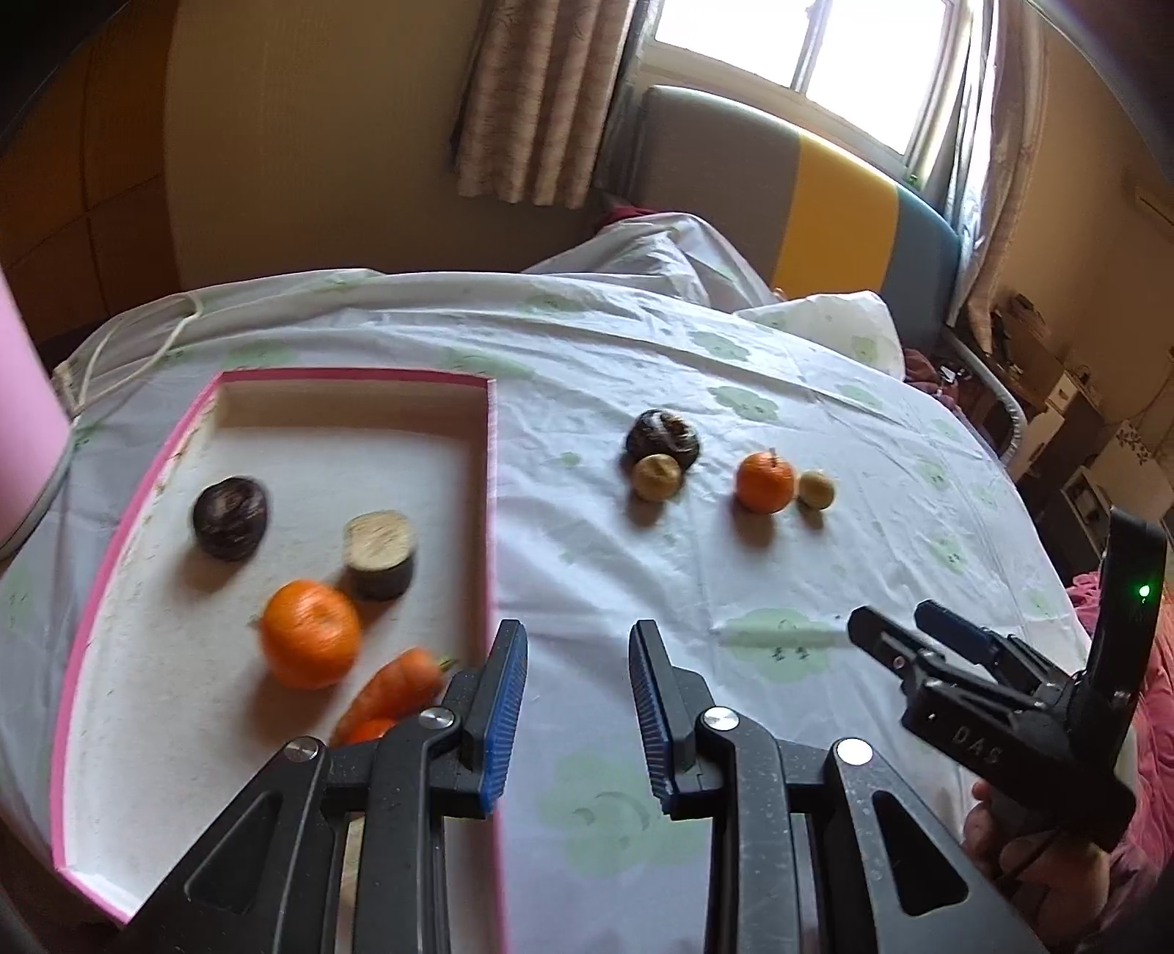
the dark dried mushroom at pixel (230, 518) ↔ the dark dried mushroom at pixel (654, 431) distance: 23.6 cm
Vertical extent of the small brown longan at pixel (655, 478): 2.0 cm
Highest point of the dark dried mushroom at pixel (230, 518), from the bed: 2.9 cm
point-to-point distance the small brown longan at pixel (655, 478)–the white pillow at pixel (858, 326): 61.7 cm
